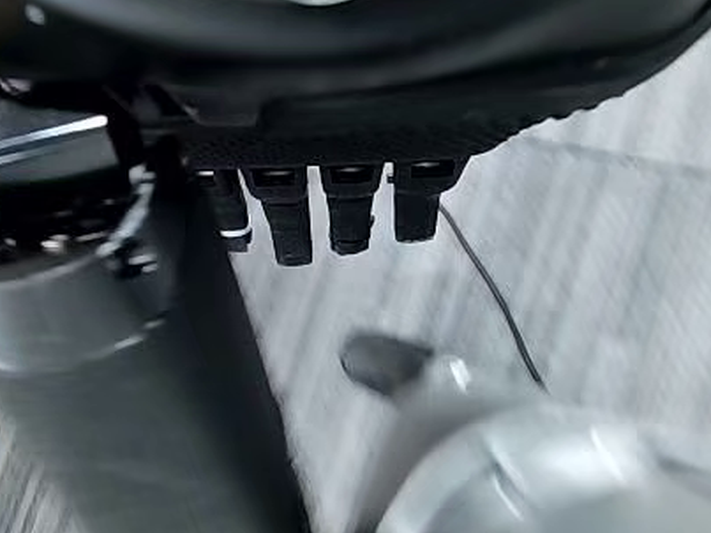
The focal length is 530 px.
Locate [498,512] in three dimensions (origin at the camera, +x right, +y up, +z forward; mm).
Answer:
(33, -58, 126)

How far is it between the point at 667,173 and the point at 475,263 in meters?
0.205

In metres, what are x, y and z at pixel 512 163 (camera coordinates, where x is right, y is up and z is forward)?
(0.169, 0.112, 0.615)

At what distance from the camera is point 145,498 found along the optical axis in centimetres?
7.1

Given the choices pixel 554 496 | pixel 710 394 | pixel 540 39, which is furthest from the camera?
pixel 710 394

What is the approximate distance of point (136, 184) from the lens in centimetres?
6.1

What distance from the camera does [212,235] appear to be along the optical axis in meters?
0.069

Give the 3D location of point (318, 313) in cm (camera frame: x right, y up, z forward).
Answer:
(-4.5, -5.5, 62.4)

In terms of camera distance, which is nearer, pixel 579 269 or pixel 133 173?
pixel 133 173

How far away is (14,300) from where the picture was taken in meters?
0.056

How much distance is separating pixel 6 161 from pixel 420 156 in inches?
2.06

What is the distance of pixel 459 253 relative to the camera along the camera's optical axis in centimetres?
60.4

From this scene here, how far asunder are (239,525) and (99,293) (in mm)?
43

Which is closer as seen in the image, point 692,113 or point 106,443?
point 106,443

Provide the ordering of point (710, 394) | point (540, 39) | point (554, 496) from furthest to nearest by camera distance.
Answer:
point (710, 394)
point (554, 496)
point (540, 39)

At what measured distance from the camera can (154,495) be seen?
71mm

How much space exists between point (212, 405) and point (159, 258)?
0.074 feet

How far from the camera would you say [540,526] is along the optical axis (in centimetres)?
12.8

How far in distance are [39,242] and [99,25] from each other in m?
0.027

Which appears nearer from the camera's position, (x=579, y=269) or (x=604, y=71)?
(x=604, y=71)

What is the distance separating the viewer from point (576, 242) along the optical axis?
1.928 feet

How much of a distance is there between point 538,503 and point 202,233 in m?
0.110

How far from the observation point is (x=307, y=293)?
631mm
